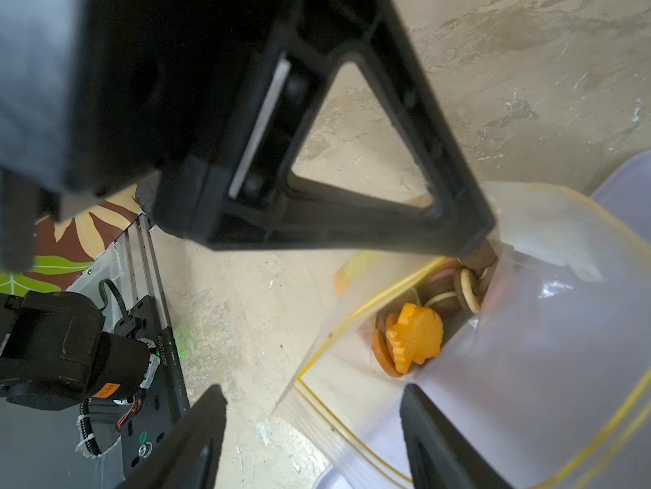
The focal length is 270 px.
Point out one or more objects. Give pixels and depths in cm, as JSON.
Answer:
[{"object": "ziploc bag", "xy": [557, 338], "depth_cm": 19.8}]

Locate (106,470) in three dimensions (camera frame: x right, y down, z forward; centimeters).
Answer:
(-24.1, 23.1, 28.7)

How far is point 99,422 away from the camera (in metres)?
0.309

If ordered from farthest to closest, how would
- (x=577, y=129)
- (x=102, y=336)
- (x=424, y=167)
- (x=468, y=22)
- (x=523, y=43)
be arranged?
(x=468, y=22), (x=523, y=43), (x=102, y=336), (x=577, y=129), (x=424, y=167)

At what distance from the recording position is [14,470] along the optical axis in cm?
34.5

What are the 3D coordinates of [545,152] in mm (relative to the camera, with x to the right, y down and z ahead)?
(201, -79, 263)

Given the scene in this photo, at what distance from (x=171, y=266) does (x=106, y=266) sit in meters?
0.178

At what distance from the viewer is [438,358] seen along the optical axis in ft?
0.716

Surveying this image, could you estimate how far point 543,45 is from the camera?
1.051ft

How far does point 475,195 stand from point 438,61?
0.389 meters

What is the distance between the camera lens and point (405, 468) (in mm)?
196

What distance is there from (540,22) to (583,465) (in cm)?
41.5

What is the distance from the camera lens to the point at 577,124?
0.263m

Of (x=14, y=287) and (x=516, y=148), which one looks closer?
(x=516, y=148)

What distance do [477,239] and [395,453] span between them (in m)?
0.184

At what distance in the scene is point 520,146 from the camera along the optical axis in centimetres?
27.5

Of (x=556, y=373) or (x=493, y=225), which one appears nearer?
(x=493, y=225)

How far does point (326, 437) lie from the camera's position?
0.225m
